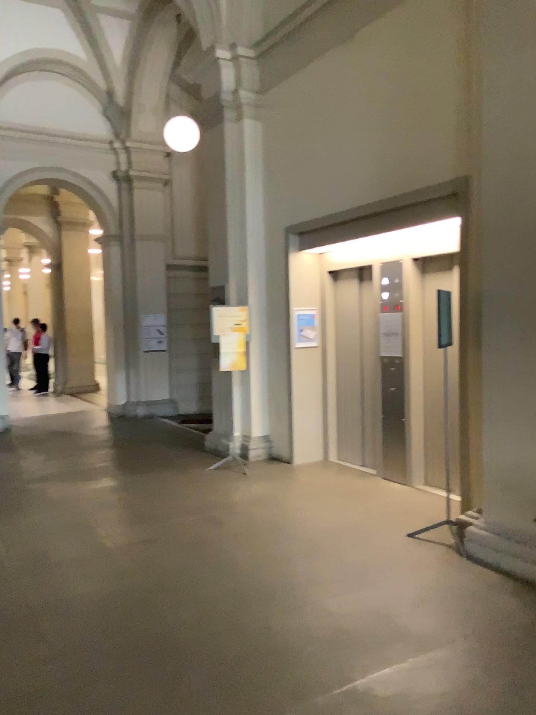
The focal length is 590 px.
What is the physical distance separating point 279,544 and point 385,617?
119cm

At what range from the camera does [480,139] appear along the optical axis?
3.90 meters

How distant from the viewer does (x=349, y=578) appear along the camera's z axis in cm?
366

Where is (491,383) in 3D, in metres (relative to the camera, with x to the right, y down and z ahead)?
(1.46, 0.21, 3.86)

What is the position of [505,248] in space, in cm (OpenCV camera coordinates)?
(149, -63, 369)

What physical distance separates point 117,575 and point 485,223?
329cm

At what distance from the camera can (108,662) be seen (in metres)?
2.81

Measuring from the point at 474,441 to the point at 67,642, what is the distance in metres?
2.82

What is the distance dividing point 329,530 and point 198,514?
3.65 feet

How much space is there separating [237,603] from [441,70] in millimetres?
4181

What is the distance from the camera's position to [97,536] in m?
4.44

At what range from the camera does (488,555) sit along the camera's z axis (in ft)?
12.3

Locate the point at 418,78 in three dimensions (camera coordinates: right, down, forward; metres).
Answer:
(1.25, -2.24, 4.88)

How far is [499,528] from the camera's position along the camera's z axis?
12.4 ft

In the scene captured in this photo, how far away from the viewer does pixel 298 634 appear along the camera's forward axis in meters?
3.03

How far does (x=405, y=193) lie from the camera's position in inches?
193

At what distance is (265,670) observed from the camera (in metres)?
2.72
